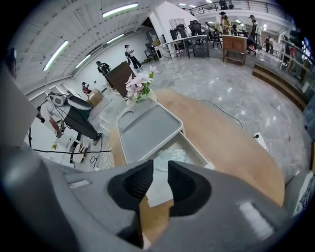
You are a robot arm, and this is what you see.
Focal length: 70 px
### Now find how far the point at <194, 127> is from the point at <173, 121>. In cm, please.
10.1 centimeters

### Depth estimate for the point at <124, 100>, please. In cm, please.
182.0 centimeters

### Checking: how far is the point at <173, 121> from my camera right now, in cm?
22.1 centimeters

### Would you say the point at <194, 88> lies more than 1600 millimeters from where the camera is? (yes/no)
no

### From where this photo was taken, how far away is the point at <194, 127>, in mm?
263 millimeters

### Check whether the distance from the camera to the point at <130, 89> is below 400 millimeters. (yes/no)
yes

